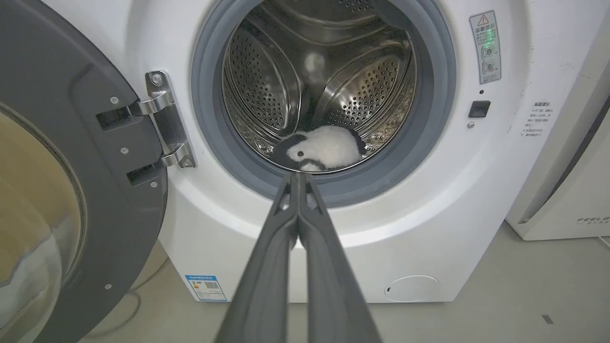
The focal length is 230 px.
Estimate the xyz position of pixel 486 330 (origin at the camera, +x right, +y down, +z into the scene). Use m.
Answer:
(0.410, 0.367, 0.496)

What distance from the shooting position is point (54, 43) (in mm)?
198

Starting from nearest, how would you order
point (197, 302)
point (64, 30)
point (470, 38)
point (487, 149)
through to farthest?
point (64, 30) < point (470, 38) < point (487, 149) < point (197, 302)

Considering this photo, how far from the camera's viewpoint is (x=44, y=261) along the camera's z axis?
186mm

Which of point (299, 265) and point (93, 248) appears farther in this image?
point (299, 265)

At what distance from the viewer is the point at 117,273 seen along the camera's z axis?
0.314 metres

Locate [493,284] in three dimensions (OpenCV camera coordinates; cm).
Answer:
(49.5, 30.7, 58.4)

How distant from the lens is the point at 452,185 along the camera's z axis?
36.1 cm

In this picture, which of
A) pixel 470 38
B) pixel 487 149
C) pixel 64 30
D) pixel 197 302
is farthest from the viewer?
pixel 197 302

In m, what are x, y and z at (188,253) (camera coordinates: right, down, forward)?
(-0.223, 0.171, 0.456)

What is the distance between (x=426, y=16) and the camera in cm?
24.5

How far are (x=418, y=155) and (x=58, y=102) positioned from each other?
16.63 inches

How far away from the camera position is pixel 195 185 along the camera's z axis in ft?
1.266

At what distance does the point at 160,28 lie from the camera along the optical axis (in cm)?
26.4

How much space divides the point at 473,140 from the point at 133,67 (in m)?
0.455

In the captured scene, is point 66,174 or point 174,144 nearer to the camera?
point 66,174

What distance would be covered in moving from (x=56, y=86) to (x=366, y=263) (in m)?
0.504

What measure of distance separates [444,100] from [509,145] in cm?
11.2

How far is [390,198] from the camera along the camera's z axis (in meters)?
0.388

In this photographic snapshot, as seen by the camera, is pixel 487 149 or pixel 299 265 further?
pixel 299 265

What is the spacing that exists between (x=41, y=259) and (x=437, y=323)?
68.3 cm

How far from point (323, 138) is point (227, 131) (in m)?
0.244

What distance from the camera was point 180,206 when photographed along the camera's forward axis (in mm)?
387
